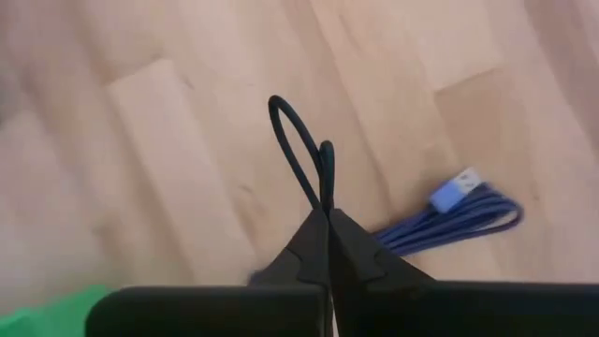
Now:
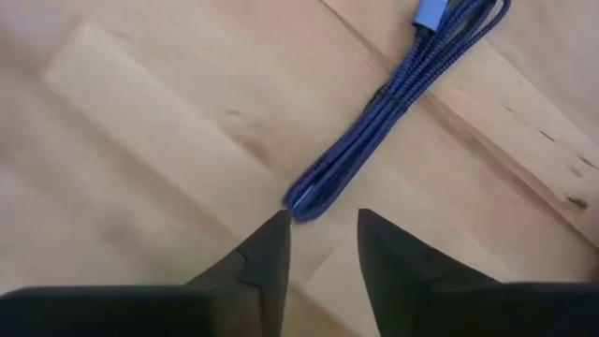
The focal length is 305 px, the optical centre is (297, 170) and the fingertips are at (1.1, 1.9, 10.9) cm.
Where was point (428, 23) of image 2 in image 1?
[439, 204]
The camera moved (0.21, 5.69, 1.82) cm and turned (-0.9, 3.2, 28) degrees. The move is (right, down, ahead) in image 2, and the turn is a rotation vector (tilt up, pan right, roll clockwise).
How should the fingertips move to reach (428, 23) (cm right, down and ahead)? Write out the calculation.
Same point in image 1: (439, 204)
Lens distortion: small
With the camera's turn undone = (439, 204) rotated by (0.9, -3.2, -28) degrees = (418, 134)
Shift in y = 134 − 23 = 111 px
Pixels from centre = 134 − 170 = -36 px
Depth = (focal length × move down − pixels from centre × move ahead) ÷ shift = (305 × 5.69 − (-36) × 1.82) ÷ 111 = (1735.45 − (-65.52)) ÷ 111 = 1800.97 ÷ 111 = 16.2 cm
Right of the camera = (x − centre x) × depth ÷ focal length = (428 − 297) × 16.2 ÷ 305 = 7.0 cm
Down from the camera = (y − centre y) × depth ÷ focal length = (23 − 170) × 16.2 ÷ 305 = -7.8 cm
Offset = (right, down, depth) − fingertips = (7.0, -7.8, 16.2) − (1.1, 1.9, 10.9) = (5.9, -9.7, 5.3) cm
Between the fingers? no
